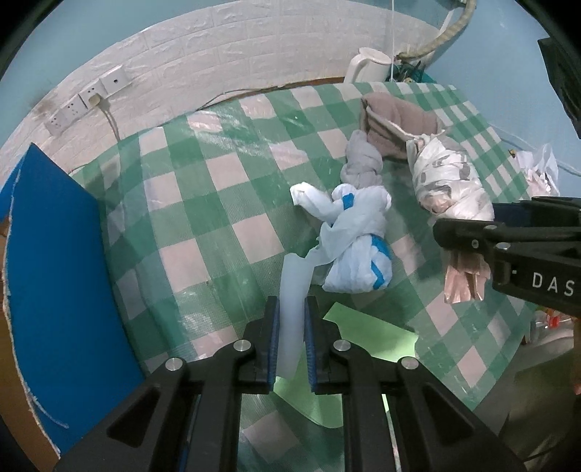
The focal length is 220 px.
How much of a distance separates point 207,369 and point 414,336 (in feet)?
0.510

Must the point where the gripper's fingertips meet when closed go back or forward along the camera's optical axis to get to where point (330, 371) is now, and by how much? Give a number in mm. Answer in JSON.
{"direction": "back", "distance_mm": 64}

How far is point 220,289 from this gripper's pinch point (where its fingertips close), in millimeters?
51

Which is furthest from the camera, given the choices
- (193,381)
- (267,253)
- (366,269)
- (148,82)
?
(148,82)

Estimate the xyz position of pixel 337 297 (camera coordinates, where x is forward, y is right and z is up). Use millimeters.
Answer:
(167, 38, -41)

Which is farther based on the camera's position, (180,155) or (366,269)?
(180,155)

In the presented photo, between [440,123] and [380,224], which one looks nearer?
[380,224]

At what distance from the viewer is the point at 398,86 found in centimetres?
24.6

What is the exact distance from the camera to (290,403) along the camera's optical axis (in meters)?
0.129

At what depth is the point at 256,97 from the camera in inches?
7.92

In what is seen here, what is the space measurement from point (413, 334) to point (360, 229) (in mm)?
98

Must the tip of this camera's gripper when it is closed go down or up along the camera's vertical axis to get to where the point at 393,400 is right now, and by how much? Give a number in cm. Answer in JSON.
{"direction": "down", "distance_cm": 1.9}

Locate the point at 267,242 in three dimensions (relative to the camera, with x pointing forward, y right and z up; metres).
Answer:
(0.172, -0.017, 0.002)

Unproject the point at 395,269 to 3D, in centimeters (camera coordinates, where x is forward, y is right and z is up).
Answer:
(18.2, 9.4, -2.2)

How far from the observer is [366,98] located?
17.3 centimetres

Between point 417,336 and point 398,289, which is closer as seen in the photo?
point 417,336

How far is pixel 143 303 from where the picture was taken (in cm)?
13.9

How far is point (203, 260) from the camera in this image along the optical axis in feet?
0.504

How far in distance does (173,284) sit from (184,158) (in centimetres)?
11.4

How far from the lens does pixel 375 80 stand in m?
0.583

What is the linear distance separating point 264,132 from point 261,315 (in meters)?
0.169

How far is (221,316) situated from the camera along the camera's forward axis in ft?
0.465

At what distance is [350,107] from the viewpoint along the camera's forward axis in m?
0.224

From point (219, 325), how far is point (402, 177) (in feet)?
0.752

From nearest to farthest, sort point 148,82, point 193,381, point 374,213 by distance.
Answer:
point 193,381 → point 374,213 → point 148,82

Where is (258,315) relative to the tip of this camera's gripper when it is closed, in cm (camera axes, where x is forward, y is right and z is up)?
(1.9, -2.1, -1.5)

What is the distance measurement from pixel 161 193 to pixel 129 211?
0.116ft
